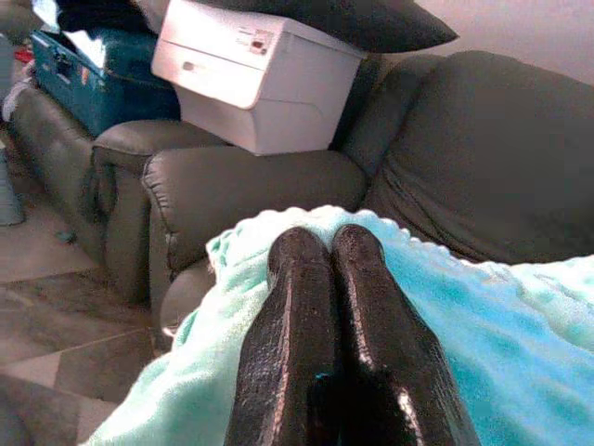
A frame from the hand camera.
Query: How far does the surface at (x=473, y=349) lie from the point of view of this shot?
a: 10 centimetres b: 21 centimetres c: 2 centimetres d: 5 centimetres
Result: a
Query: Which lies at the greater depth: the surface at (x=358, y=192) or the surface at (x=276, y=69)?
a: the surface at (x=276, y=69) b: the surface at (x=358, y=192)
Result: b
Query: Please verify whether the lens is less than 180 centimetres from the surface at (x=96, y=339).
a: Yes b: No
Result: a
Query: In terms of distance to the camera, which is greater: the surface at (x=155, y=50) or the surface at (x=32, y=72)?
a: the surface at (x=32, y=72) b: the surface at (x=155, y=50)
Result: a
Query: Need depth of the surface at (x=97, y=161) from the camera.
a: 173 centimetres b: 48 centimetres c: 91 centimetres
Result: c
